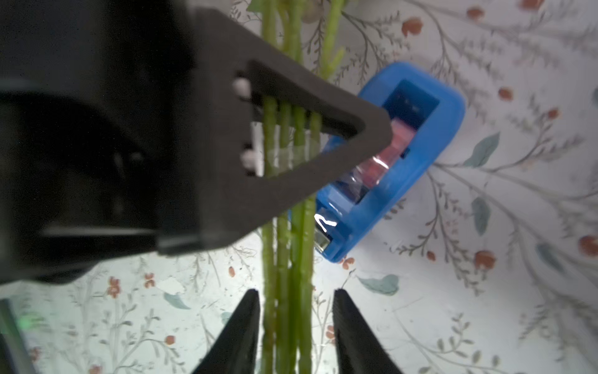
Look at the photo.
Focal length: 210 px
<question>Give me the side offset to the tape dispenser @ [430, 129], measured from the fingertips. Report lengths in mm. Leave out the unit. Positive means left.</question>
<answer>-68</answer>
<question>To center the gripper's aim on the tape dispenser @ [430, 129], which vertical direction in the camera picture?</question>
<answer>up</answer>
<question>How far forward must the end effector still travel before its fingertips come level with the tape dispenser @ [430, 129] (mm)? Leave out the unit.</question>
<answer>45</answer>
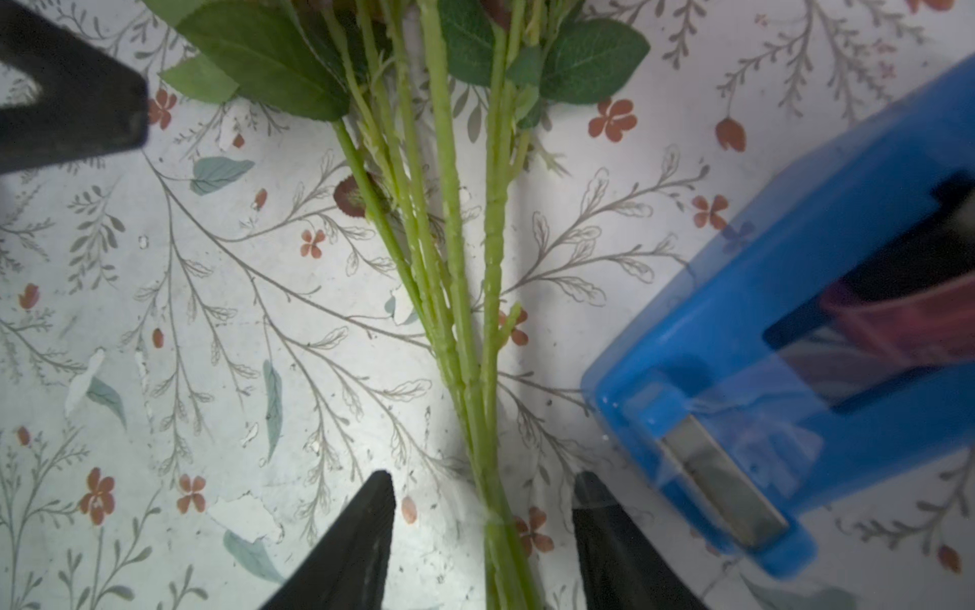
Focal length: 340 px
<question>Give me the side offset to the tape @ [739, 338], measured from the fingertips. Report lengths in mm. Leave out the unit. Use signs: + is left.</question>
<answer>-61</answer>
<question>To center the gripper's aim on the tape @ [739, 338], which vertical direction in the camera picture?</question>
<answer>up</answer>
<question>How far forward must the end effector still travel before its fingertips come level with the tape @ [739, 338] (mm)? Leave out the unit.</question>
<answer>7</answer>
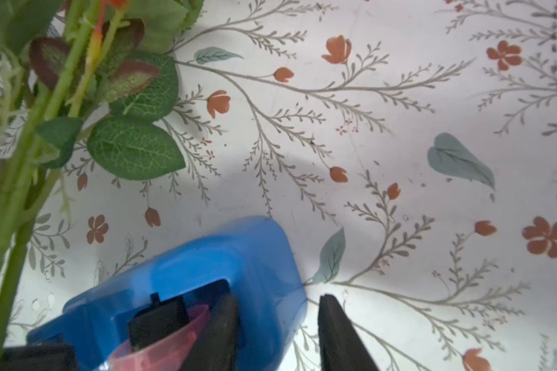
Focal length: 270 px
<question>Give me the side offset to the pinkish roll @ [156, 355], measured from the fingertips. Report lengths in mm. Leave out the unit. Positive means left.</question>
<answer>38</answer>
